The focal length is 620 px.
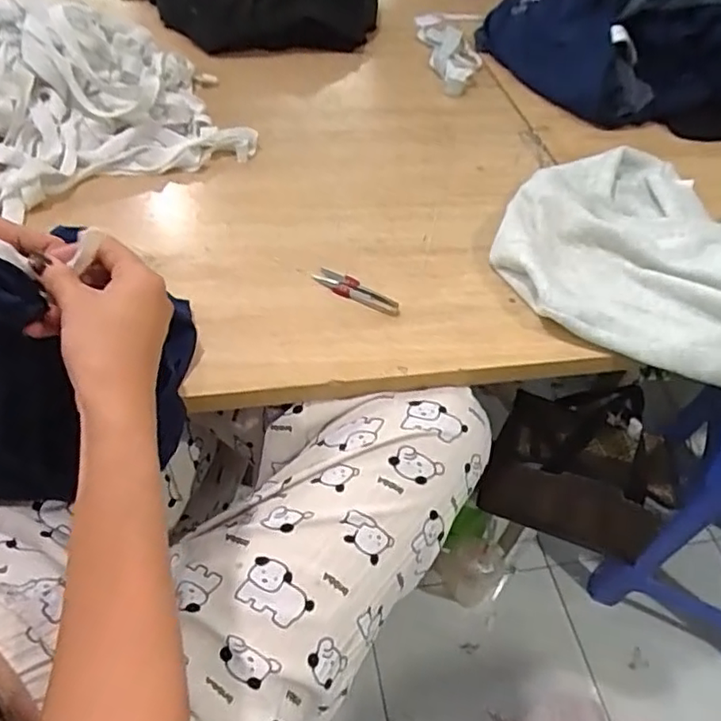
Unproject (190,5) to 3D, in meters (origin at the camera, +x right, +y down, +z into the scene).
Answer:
(-0.269, -0.561, 0.985)

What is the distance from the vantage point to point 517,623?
1233 mm

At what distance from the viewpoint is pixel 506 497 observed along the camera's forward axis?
2.719 feet

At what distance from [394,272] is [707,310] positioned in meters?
0.34

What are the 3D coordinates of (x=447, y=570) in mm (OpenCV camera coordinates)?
(180, 435, 1283)

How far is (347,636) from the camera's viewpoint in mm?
492

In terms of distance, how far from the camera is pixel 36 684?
36.3cm

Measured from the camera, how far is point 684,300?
0.68 m

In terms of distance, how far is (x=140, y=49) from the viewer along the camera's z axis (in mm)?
842

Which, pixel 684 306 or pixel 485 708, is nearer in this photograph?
pixel 684 306

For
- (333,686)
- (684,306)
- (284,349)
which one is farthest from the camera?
(684,306)

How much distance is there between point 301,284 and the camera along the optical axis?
66.9 centimetres

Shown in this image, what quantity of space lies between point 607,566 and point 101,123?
1182 millimetres

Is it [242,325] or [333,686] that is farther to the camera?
[242,325]

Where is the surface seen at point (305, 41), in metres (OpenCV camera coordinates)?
(-0.094, -0.542, 1.056)

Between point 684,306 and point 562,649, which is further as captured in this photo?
point 562,649

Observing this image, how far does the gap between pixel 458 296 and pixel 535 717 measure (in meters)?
0.86

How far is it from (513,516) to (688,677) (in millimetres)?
661

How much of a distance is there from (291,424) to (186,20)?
2.475 ft

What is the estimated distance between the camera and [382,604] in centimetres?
51.8

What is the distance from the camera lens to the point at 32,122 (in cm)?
73.1

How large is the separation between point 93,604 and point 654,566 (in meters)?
1.15

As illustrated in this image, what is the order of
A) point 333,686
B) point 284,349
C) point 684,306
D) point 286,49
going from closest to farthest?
point 333,686 → point 284,349 → point 684,306 → point 286,49
